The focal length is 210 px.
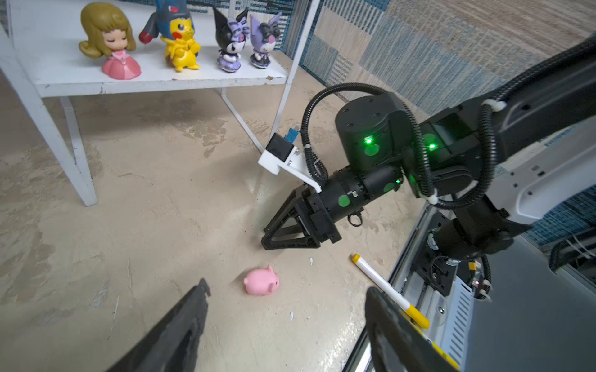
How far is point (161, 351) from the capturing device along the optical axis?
6.4 centimetres

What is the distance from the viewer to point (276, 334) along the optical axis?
259mm

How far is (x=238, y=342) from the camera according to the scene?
244mm

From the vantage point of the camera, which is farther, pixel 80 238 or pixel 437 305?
pixel 437 305

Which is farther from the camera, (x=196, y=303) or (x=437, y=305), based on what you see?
(x=437, y=305)

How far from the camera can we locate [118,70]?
0.201m

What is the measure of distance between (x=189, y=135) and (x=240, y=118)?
12.4cm

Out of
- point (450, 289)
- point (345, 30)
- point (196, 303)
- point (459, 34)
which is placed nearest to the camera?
point (196, 303)

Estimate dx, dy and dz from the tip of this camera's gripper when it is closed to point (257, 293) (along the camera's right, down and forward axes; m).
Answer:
(-0.035, 0.085, 0.173)

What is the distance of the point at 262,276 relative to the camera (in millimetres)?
270

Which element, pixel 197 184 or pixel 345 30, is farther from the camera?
pixel 345 30

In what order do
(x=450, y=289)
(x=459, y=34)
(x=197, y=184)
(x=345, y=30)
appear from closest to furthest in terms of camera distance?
(x=197, y=184), (x=450, y=289), (x=459, y=34), (x=345, y=30)

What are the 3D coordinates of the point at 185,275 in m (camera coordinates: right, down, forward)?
(-0.129, 0.115, 0.267)

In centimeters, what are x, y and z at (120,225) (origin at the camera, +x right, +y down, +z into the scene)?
(-22.0, 5.7, 27.8)

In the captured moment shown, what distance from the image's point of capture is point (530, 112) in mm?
197

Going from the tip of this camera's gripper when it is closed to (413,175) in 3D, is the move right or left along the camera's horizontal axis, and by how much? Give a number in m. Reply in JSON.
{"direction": "right", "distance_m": 0.145}

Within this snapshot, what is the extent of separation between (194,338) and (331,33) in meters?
0.873

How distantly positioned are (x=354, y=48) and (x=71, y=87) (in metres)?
0.749

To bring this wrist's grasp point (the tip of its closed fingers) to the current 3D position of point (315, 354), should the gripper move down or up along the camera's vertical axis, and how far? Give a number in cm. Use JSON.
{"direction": "down", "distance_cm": 15.3}

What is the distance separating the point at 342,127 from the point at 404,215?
1.120ft

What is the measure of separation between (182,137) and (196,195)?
5.08 inches

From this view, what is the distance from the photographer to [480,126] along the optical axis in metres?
0.211

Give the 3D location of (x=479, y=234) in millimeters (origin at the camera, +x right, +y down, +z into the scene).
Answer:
(312, 83, 336)

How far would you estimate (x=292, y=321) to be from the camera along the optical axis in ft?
0.898

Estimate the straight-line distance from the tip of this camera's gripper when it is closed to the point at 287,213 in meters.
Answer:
0.175

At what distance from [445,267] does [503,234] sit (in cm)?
11.7

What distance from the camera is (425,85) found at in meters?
0.604
